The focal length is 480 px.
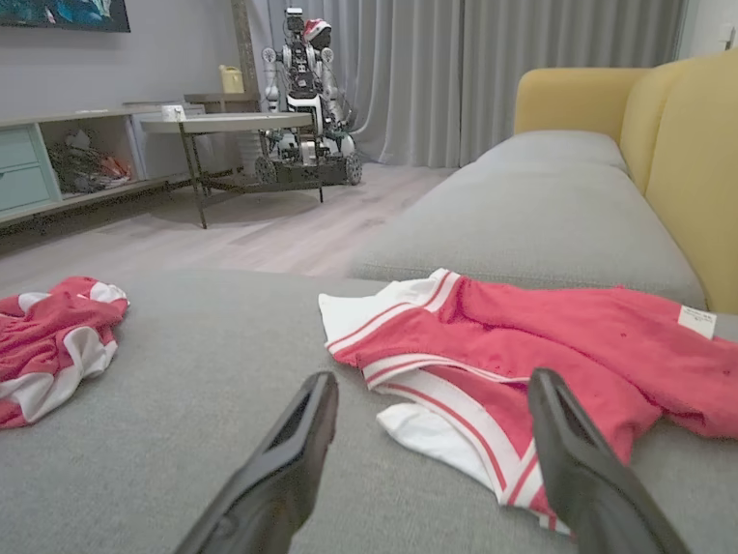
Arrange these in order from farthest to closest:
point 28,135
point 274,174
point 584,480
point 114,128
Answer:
point 274,174 > point 114,128 > point 28,135 > point 584,480

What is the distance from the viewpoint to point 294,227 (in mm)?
2357

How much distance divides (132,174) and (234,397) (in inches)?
104.34

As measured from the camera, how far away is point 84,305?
0.43 metres

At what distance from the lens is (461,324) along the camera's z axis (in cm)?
41.2

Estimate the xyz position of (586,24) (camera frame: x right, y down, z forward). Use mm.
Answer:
(1489, -1718, 3336)

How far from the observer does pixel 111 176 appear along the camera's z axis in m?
2.64

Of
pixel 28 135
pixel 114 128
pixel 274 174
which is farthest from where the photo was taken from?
pixel 274 174

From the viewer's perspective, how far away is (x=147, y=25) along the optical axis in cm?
310.9

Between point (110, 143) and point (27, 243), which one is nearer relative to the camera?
point (27, 243)

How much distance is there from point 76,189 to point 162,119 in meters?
0.56

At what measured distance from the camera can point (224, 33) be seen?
370.5 cm

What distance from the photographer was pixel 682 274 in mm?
652

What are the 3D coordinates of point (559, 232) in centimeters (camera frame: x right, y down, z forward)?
(31.1, -7.3, 76.6)

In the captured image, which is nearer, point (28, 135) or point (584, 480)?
point (584, 480)

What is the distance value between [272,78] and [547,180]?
240.7cm

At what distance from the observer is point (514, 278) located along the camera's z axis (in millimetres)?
681

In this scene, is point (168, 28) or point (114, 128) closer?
point (114, 128)

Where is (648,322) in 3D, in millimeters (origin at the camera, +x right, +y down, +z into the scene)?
(194, 30, 312)

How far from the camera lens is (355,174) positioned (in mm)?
3365

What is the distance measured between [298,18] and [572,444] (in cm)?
328.1

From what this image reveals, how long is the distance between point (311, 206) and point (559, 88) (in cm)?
151.4

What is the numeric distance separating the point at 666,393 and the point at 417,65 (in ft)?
13.13
